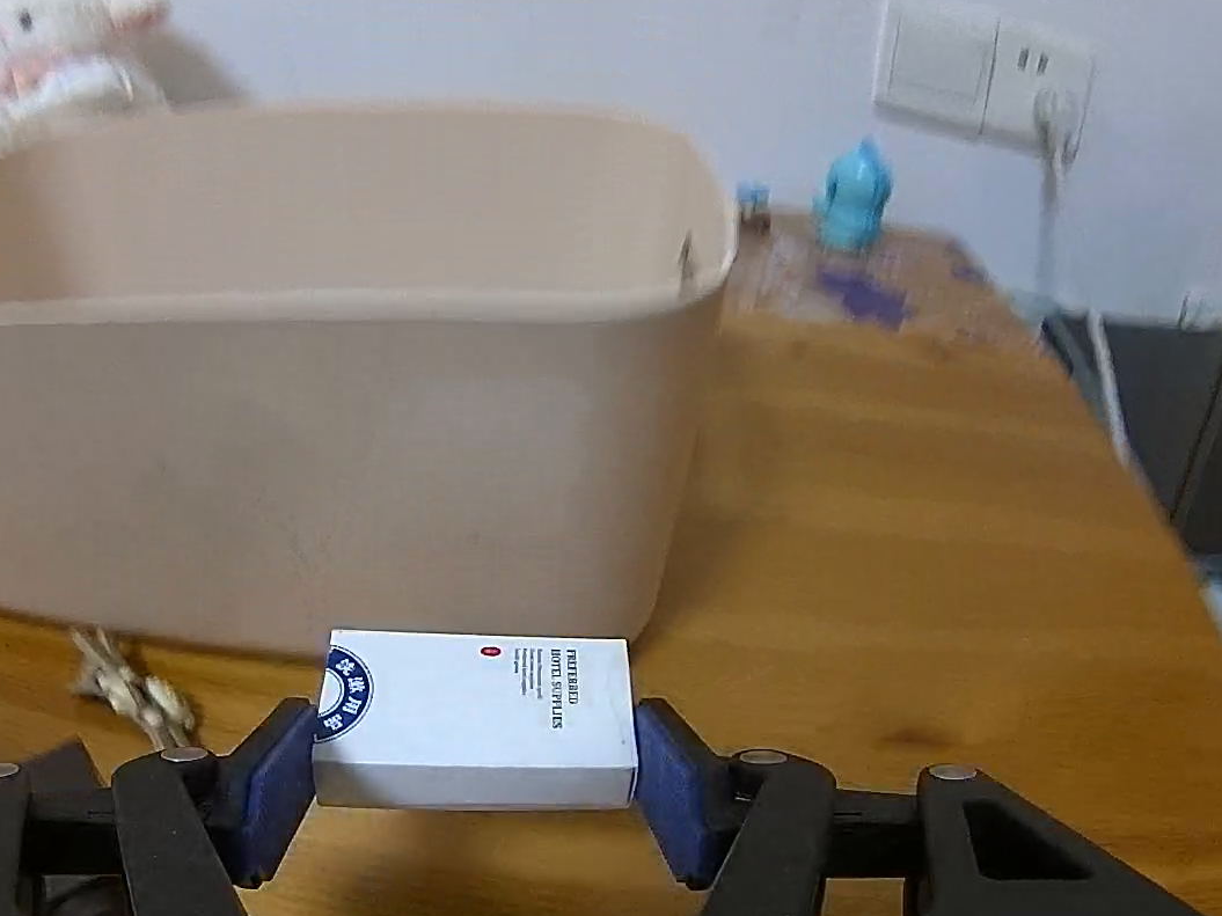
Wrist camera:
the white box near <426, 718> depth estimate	13.0cm
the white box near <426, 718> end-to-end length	4.9cm
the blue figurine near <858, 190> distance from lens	50.3cm
